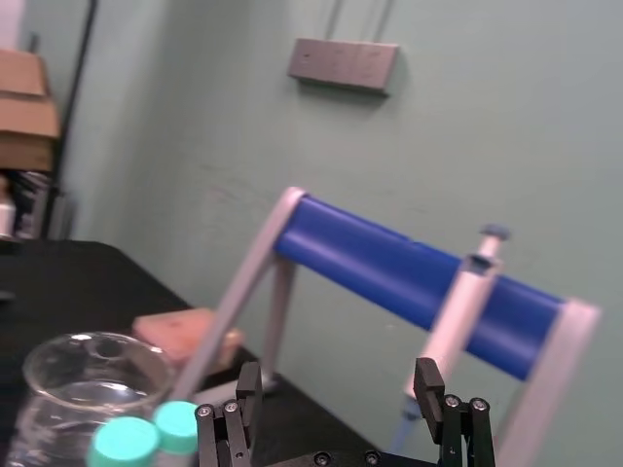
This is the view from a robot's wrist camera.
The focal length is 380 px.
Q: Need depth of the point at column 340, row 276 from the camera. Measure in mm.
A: It's 370 mm away.
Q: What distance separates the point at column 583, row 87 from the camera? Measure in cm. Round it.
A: 61 cm, roughly.
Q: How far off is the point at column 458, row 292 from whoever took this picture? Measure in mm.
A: I'd say 288 mm.
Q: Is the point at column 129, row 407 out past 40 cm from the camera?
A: No
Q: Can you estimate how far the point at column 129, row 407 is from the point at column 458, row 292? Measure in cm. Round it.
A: Close to 24 cm.
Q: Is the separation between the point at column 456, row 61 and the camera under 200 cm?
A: Yes
